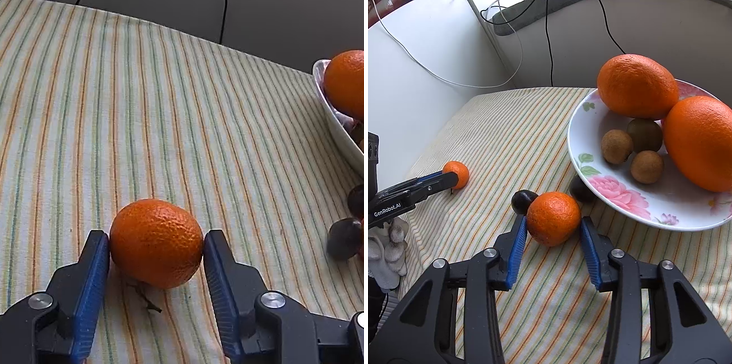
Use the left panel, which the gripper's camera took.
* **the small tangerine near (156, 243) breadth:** 3.4 cm.
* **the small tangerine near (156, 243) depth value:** 10.7 cm.
